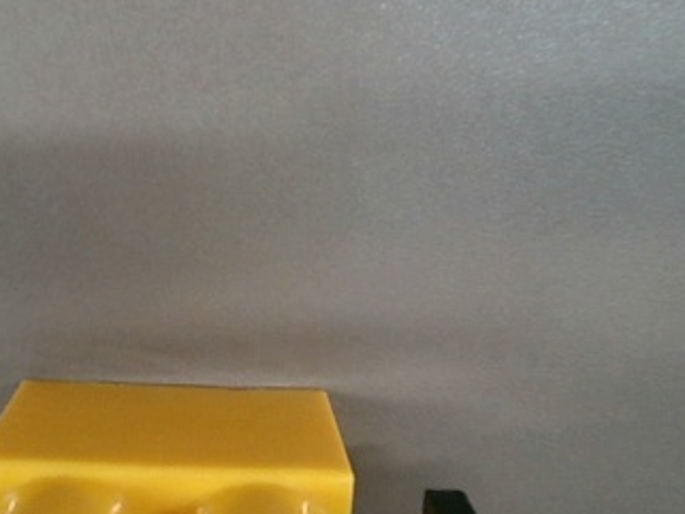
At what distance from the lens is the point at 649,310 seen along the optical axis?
181 mm

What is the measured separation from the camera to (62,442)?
0.139m

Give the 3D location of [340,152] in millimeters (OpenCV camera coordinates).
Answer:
(-1, -21, 163)

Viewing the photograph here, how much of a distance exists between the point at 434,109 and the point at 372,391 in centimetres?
5.9

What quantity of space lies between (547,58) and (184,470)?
104 mm

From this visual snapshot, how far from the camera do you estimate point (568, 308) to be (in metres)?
0.178

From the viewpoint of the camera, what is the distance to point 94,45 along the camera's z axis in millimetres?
150

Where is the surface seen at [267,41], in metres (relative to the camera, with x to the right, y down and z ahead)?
(-0.014, -0.041, 0.156)

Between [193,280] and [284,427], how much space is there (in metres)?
0.034

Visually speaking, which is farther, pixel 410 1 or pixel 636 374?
pixel 636 374

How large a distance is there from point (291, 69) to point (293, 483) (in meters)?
0.076

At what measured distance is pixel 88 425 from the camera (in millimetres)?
146

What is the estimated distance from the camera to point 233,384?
0.169 meters

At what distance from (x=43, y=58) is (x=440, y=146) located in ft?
0.259

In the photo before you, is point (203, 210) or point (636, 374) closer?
point (203, 210)

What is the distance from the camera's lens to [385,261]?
0.169 m

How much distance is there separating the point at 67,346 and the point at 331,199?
0.060 metres

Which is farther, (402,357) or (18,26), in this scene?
(402,357)

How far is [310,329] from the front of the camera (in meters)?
0.169

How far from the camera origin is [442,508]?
146 millimetres

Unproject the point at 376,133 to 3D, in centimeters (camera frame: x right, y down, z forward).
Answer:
(0.6, -2.4, 16.3)
